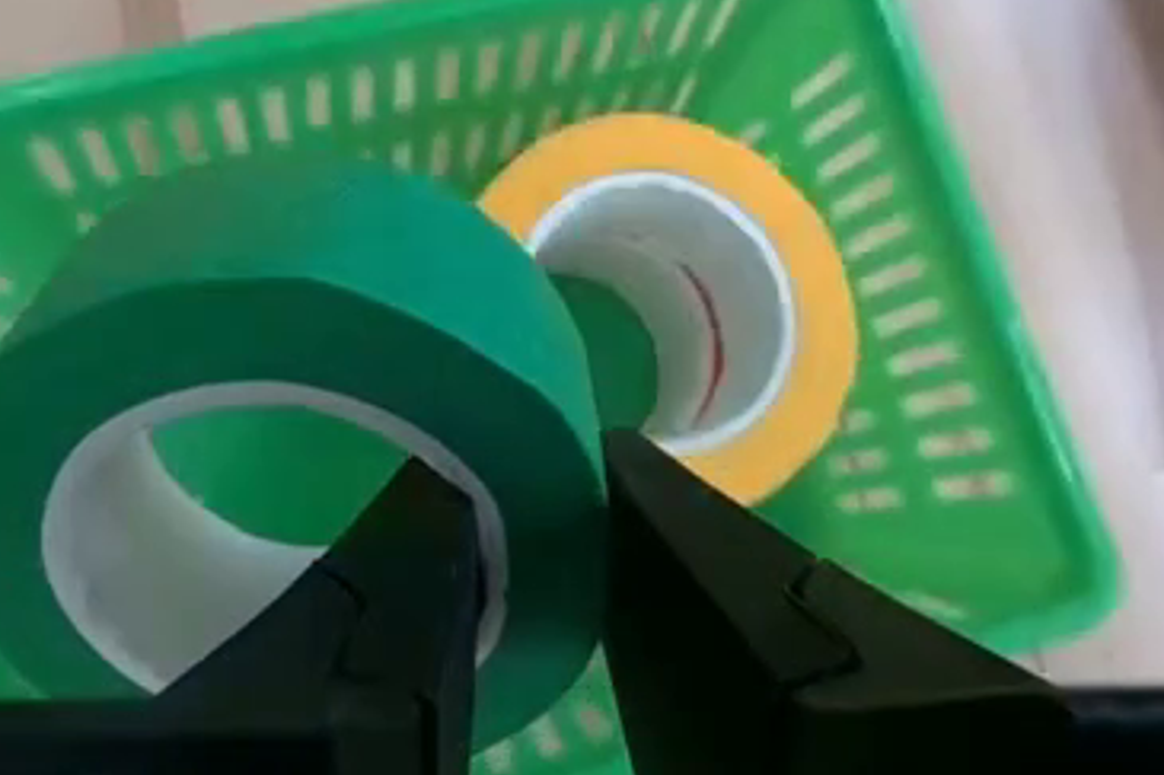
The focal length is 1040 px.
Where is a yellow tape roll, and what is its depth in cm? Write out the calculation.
Position in the image: (645, 205)
Opposite edges: (587, 122), (821, 444)
Apparent size = √((821 - 587)² + (444 - 122)²) = 398 px
Real size ≈ 5.9 cm
Depth = focal length · real size / apparent size = 1040 · 5.9 / 398 = 15.4 cm
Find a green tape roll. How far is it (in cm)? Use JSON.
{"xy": [301, 285], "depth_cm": 8.1}
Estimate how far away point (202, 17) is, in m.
0.210
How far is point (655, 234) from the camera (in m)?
0.160
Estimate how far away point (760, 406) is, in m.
0.151
